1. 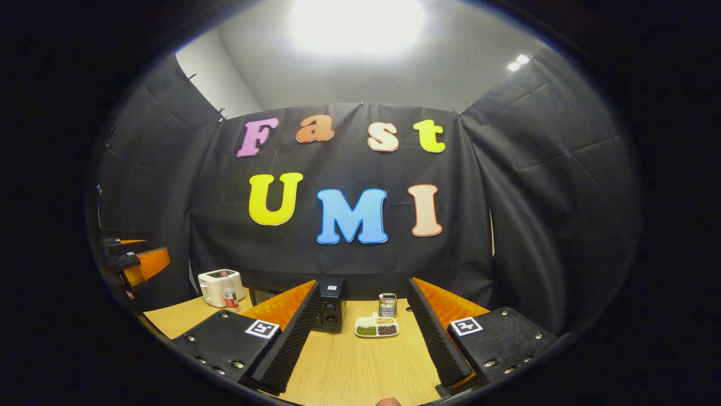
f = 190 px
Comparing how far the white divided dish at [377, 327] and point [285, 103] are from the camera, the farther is point [285, 103].
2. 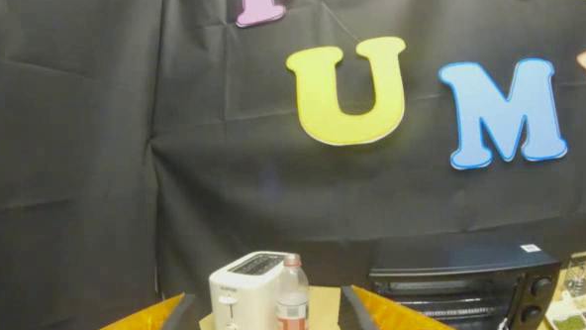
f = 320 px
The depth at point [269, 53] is 0.979 metres.
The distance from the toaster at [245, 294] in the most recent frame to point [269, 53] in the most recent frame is 0.817 metres.
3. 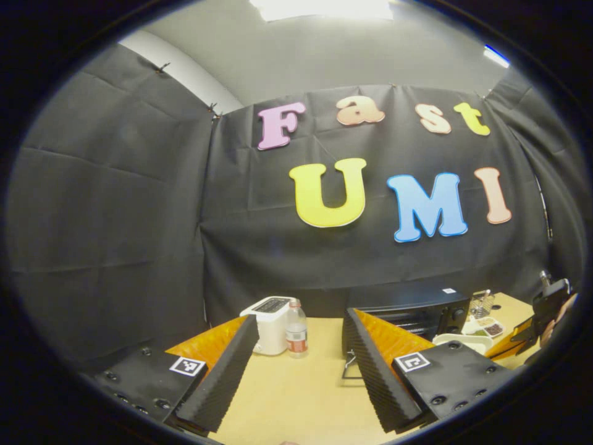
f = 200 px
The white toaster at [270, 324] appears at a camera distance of 0.502 metres.
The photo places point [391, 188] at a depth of 0.788 metres.
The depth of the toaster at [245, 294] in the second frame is 0.569 metres.
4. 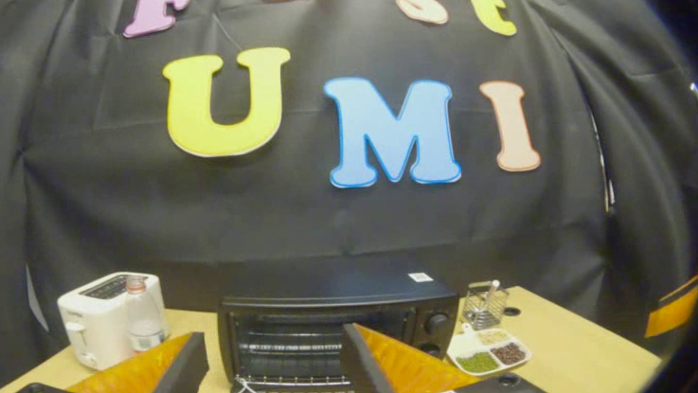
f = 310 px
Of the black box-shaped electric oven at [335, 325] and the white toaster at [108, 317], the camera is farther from the black box-shaped electric oven.
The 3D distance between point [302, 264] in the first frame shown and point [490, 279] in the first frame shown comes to 1.056 metres.
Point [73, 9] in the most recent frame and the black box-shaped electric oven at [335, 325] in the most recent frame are 1.515 metres apart.
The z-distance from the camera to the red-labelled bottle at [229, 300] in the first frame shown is 0.503 metres.
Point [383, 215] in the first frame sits 0.888 metres from the camera.
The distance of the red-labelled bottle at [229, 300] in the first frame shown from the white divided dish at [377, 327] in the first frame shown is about 0.616 metres.
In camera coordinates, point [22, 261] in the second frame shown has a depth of 0.542 metres.
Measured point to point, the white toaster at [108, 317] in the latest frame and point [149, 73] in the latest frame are 0.745 metres apart.
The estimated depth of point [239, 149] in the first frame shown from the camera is 0.933 metres.
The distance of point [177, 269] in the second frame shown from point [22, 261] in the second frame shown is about 0.575 metres.
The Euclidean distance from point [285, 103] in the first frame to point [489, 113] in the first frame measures 2.538 metres.
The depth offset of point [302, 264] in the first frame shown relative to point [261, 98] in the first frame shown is -0.997 metres.
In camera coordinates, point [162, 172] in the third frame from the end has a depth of 1.018 metres.
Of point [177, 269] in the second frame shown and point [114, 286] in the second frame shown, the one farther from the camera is point [177, 269] in the second frame shown.
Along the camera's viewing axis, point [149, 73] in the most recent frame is 0.663 metres out.
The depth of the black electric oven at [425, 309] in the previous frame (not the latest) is 0.366 metres.
